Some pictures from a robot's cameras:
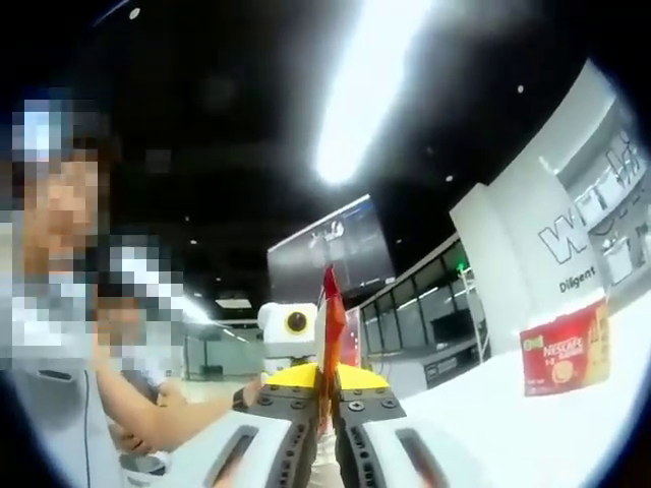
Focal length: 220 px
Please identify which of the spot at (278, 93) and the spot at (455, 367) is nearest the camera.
Closer: the spot at (278, 93)
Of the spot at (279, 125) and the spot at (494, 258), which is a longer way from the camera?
The spot at (494, 258).
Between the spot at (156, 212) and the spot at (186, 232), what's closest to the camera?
Closer: the spot at (156, 212)
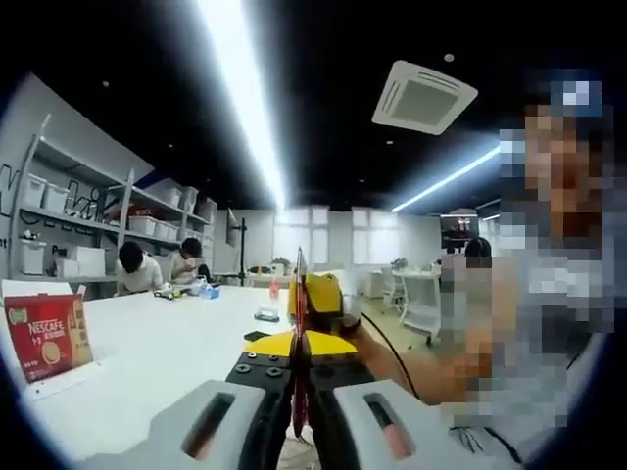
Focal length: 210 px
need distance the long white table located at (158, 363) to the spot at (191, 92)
Best guess: 236 cm.
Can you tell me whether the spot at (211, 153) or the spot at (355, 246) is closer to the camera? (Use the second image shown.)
The spot at (211, 153) is in front.
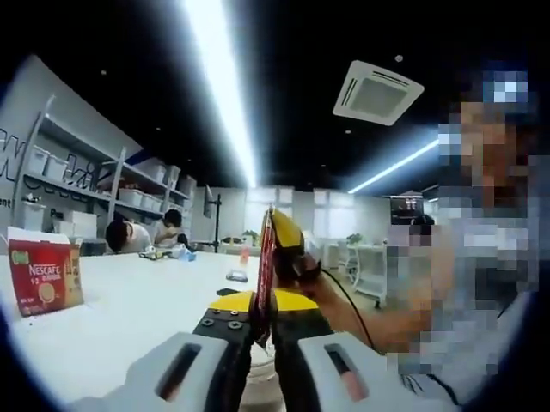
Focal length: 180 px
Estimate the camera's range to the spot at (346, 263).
Roughly 362 cm from the viewpoint.
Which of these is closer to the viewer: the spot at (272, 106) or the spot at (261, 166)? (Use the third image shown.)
It's the spot at (272, 106).
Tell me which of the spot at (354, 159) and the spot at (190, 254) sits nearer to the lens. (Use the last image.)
The spot at (190, 254), I think.
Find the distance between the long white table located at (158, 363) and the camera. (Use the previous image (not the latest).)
About 33 cm from the camera.
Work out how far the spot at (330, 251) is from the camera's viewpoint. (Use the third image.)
It's roughly 481 cm from the lens.
